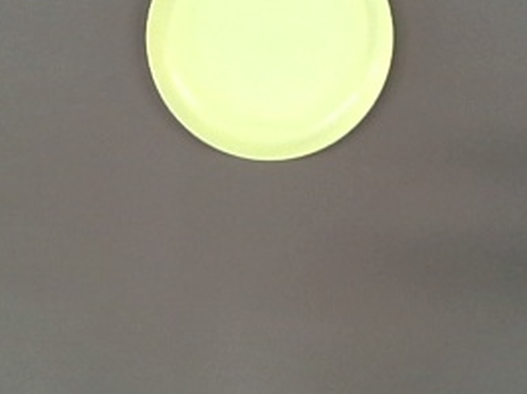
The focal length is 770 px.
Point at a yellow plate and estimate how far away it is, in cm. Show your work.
Position in the image: (268, 16)
Opposite edges: (147, 37), (391, 37)
Span in pixels = 391 - 147 = 244 px
Actual span ≈ 18.4 cm
Distance from the camera = focal length * actual span / span in pixels = 770 * 18.4 / 244 = 58.1 cm
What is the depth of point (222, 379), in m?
0.67
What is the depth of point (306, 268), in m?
0.64
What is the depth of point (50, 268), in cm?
64.8
